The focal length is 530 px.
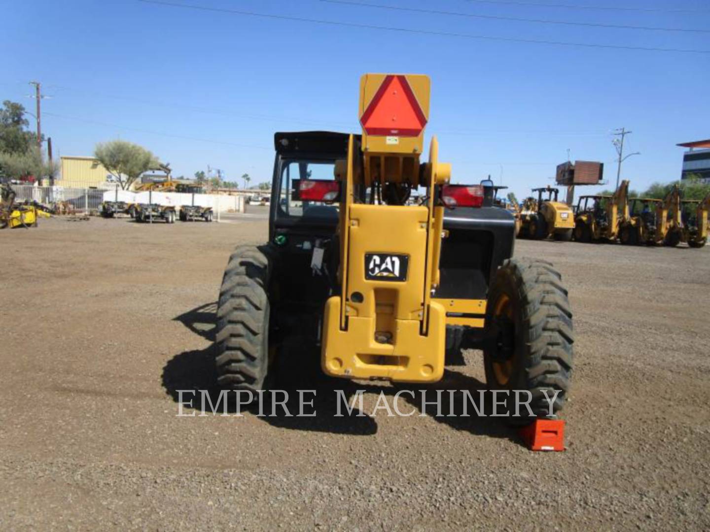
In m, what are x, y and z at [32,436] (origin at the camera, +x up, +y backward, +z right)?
(-1.21, -3.79, -2.30)

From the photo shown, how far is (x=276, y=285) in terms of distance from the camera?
5.04 m

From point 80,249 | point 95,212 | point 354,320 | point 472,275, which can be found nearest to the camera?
point 354,320

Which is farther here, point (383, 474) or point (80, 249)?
point (80, 249)

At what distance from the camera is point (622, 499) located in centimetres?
330

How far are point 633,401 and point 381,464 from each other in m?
2.80

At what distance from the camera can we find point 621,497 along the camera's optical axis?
334 cm

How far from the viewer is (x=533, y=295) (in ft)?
13.1

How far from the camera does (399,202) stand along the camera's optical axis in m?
4.57

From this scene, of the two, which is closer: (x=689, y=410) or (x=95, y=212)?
(x=689, y=410)

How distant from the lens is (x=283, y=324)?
4.80m

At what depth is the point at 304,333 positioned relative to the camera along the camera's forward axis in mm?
4840

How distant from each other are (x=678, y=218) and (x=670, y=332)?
20.4 metres

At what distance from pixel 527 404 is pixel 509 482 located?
66 centimetres

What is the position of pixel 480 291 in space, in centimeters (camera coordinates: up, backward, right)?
(-26, -539, 127)

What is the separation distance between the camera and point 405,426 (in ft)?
14.0

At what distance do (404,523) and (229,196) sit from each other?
54.4m

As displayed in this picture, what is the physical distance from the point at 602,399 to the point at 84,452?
14.4 feet

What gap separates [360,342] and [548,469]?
1.56 metres

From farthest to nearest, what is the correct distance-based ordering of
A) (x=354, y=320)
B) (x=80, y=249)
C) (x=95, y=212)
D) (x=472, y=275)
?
(x=95, y=212)
(x=80, y=249)
(x=472, y=275)
(x=354, y=320)

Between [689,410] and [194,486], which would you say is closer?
[194,486]

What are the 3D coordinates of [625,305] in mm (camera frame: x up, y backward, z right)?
(-735, -9961, 5070)

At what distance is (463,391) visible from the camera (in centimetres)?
515
